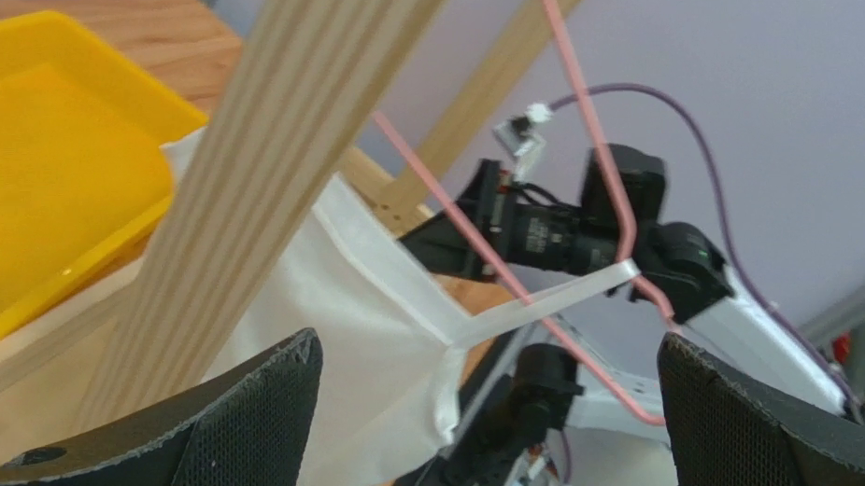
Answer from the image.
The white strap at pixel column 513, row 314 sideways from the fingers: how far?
right by 12mm
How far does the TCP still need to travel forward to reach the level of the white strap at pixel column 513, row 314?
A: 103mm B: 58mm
A
